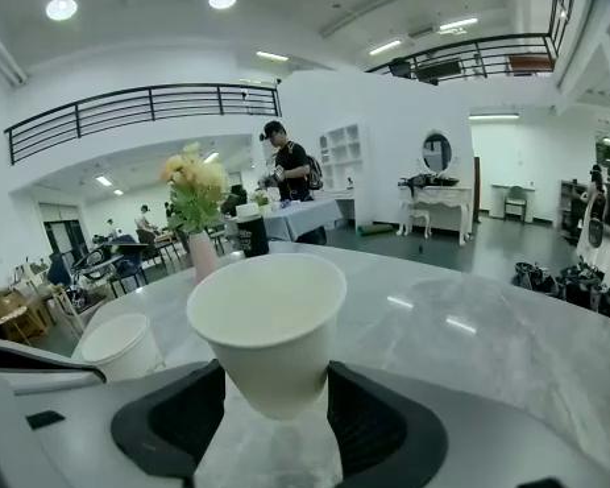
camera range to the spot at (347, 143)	3.54 m.
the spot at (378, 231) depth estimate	3.34 m.
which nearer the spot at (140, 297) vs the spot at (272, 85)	The spot at (140, 297).
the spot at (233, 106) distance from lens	3.99 m.
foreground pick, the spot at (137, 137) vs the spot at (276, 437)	The spot at (276, 437).
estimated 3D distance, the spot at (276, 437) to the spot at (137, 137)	4.69 m.
